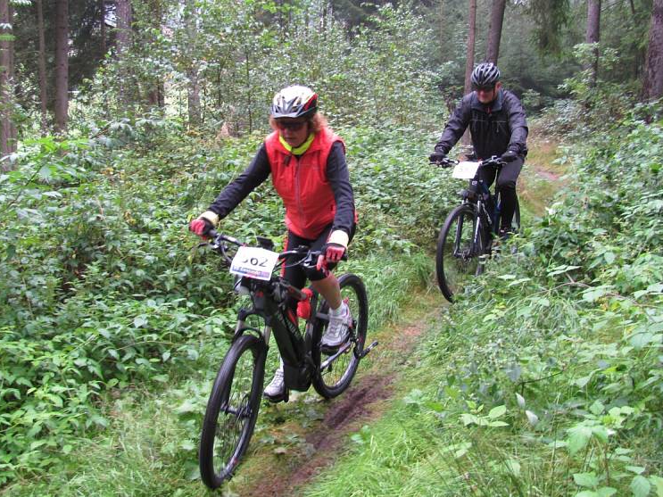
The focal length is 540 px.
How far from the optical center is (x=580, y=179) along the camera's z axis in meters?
7.17

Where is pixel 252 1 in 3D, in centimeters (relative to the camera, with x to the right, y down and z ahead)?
(-179, -564, 1224)

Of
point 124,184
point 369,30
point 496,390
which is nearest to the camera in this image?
point 496,390

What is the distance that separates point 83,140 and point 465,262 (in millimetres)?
4148

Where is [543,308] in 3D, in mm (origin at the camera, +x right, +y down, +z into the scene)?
(1611, 454, 4057)

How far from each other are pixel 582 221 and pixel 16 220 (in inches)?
205

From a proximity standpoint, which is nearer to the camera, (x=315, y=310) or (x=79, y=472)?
(x=79, y=472)

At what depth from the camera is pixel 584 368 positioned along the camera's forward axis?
3.25 m

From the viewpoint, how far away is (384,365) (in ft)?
16.1

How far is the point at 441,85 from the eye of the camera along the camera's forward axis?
28.9 meters

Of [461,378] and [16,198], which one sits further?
[16,198]

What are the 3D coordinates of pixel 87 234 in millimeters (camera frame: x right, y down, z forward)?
(-2671, -156, 5895)

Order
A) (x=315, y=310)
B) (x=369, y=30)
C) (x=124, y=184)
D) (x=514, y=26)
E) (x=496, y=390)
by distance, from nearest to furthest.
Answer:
(x=496, y=390) < (x=315, y=310) < (x=124, y=184) < (x=369, y=30) < (x=514, y=26)

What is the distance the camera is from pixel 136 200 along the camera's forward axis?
6.62 metres

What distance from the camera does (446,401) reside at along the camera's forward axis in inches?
137

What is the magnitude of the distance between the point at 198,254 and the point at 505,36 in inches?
985

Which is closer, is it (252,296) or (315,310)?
(252,296)

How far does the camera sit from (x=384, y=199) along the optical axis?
7898 millimetres

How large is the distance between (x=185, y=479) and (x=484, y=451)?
1.81 meters

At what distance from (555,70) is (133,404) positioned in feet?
90.5

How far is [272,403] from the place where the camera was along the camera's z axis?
4214 millimetres

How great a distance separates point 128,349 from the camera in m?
4.48

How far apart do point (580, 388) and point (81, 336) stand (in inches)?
149
